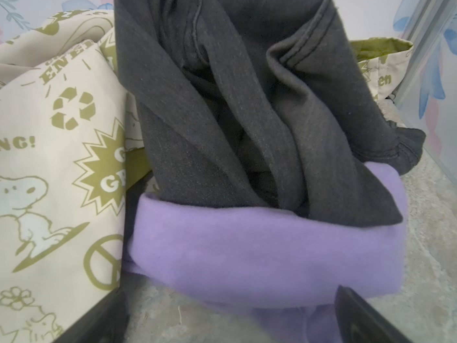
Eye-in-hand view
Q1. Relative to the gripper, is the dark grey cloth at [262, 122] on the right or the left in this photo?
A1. right

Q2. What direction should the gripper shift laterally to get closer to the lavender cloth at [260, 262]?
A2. right

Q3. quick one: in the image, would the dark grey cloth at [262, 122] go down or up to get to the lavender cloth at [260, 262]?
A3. down

